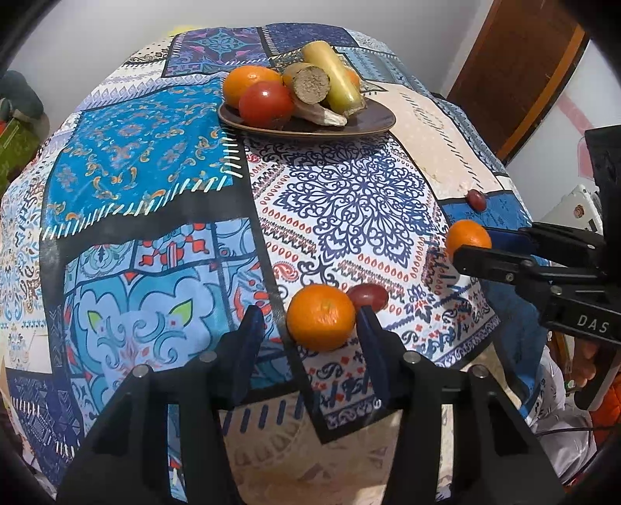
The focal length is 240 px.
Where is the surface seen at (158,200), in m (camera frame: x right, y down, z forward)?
(-0.122, -0.040, 0.160)

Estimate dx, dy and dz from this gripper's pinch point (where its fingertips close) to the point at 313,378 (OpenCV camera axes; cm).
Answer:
(0.1, 3.7, -1.1)

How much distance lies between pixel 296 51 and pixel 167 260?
17.15 inches

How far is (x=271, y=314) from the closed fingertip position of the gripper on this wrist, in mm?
24

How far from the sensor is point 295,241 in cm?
16.2

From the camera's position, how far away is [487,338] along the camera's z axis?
0.139 meters

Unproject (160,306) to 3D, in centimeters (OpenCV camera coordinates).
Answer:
(-9.3, 3.4, 12.3)

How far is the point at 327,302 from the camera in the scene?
118 mm

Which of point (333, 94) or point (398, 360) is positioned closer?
point (398, 360)

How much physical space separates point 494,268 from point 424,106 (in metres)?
0.329

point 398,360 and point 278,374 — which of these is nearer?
point 398,360

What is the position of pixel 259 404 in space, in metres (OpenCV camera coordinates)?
(-0.028, 0.082, 0.107)

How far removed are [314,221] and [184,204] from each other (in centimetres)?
9.9

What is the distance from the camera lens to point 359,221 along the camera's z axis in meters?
0.176

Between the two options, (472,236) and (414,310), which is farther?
(414,310)

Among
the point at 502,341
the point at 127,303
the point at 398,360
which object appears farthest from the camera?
the point at 502,341

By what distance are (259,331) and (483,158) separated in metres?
0.390

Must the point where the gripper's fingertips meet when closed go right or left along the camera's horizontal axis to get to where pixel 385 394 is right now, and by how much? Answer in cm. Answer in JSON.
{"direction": "right", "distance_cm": 2.5}

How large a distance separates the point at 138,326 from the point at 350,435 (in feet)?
0.447

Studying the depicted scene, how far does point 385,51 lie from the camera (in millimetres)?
412

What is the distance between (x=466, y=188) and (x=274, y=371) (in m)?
0.270

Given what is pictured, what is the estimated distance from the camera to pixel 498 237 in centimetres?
12.9

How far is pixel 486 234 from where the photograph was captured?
0.122 metres

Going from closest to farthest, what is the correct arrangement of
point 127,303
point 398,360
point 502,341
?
point 398,360 → point 127,303 → point 502,341

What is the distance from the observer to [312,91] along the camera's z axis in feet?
0.547

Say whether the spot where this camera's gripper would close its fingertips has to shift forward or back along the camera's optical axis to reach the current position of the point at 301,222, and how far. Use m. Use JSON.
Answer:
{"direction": "forward", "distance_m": 0.039}

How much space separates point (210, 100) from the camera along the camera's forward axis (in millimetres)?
223
